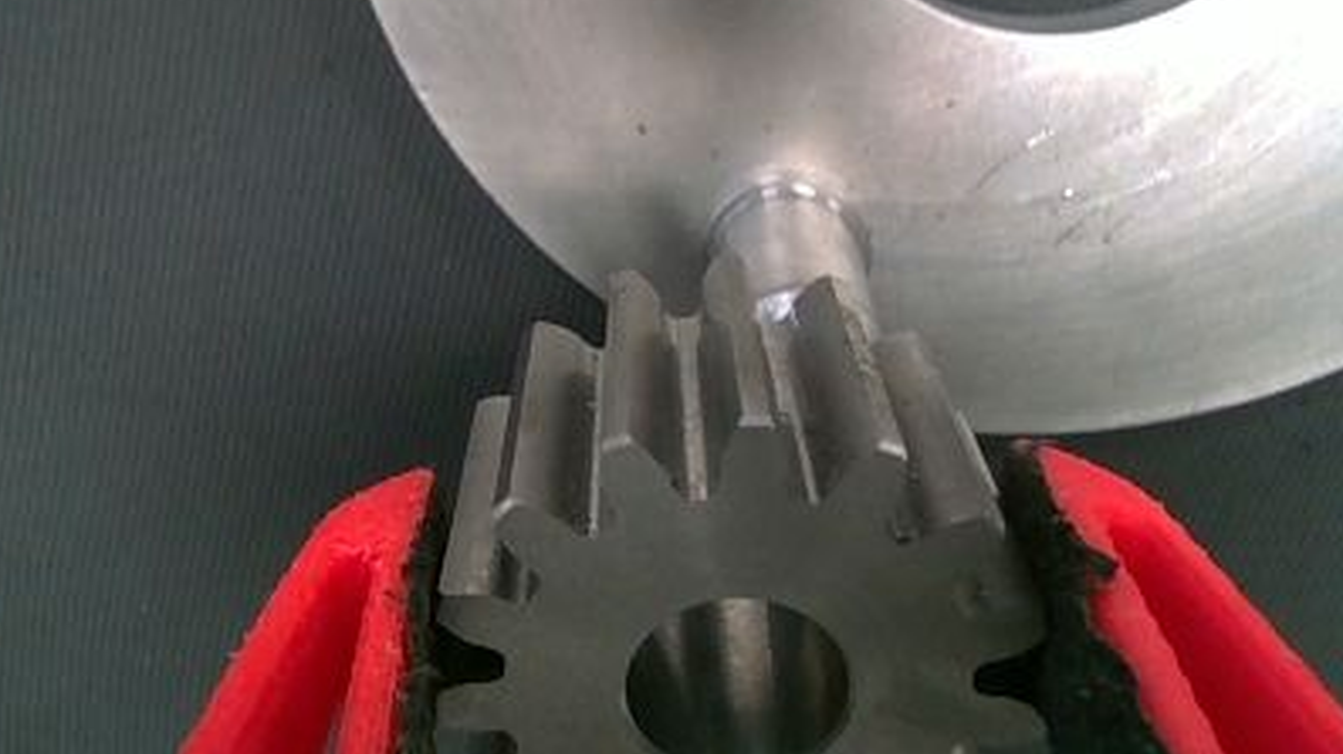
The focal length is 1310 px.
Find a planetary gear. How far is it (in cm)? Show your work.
Location: (739, 576)
Endpoints: (445, 594), (1026, 579)
Size in pixels = sqrt((1026 - 445)**2 + (594 - 579)**2) = 581 px
Actual size ~ 3.8 cm
Depth = focal length * actual size / size in pixels = 1310 * 3.8 / 581 = 8.6 cm
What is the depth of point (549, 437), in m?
0.089
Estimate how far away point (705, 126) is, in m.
0.130
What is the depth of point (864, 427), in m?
0.082
